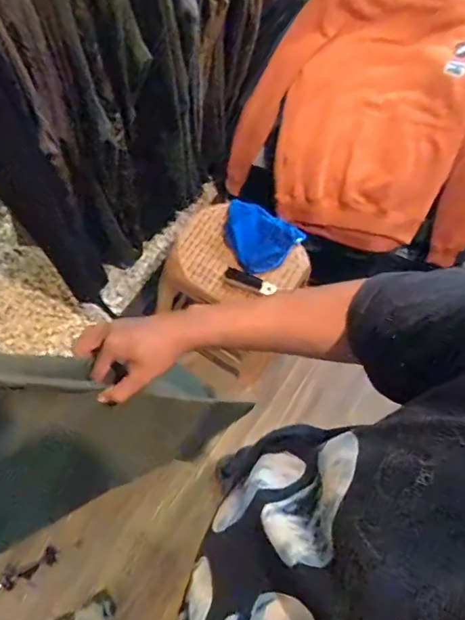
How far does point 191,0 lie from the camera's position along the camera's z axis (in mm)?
903

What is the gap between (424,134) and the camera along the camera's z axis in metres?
1.20

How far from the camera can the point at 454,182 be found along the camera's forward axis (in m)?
1.26

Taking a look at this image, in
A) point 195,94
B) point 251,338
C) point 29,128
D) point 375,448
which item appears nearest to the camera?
point 375,448

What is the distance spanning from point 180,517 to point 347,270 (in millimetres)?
857

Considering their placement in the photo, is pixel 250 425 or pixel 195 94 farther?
pixel 250 425

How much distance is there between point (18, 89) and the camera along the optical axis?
2.267 feet

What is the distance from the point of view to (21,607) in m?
1.27

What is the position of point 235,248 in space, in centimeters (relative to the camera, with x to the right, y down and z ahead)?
(0.2, -15.1, 117.6)

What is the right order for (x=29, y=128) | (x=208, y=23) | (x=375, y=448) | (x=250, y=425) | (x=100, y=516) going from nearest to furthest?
(x=375, y=448), (x=29, y=128), (x=208, y=23), (x=100, y=516), (x=250, y=425)

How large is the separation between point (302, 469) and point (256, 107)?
1.16m

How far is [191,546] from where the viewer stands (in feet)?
4.58

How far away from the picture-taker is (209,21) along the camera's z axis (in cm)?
100.9

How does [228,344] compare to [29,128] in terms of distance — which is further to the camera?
[29,128]

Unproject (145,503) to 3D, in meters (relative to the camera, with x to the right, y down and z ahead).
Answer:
(-0.256, 0.561, 1.401)

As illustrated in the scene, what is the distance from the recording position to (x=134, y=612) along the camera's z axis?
132.6cm

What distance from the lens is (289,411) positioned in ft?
5.13

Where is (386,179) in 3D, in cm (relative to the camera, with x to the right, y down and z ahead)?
(37.3, -32.3, 123.1)

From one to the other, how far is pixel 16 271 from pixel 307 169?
3.153ft

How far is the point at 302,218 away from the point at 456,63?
0.48 metres

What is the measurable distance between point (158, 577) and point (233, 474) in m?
0.35

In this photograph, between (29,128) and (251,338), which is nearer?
(251,338)

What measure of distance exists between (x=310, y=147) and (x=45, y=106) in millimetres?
728
